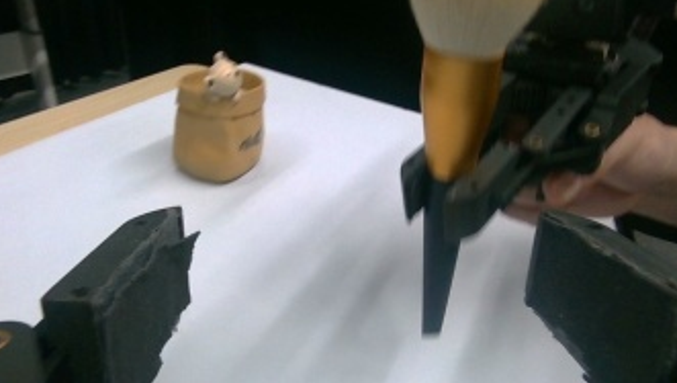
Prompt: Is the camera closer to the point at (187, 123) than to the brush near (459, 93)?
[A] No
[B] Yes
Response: A

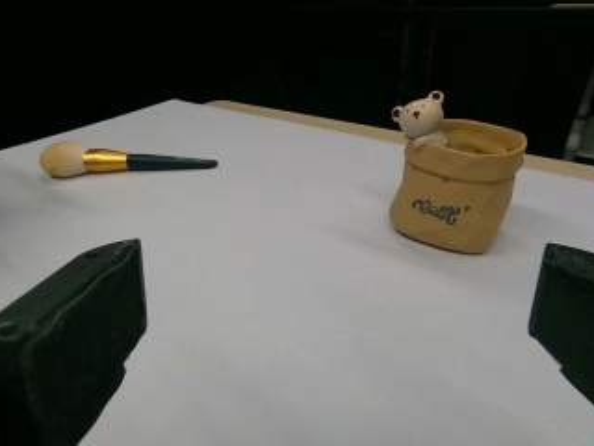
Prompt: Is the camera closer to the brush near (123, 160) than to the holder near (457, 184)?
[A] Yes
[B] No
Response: B

